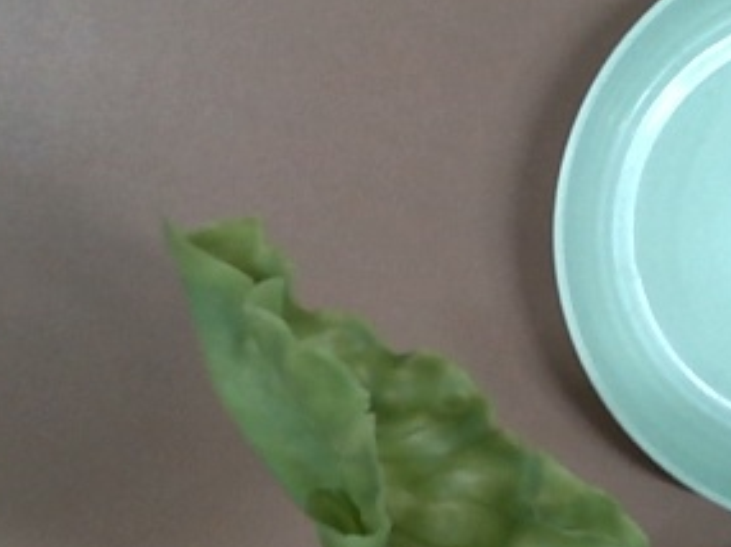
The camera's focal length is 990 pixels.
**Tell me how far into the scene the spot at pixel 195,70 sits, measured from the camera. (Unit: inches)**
13.7 in.

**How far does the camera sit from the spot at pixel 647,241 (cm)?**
Its depth is about 33.0 cm.

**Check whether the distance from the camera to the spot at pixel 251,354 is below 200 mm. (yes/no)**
Yes.

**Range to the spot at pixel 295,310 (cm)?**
Close to 16.4 cm.

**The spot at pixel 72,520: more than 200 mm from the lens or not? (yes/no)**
Yes.

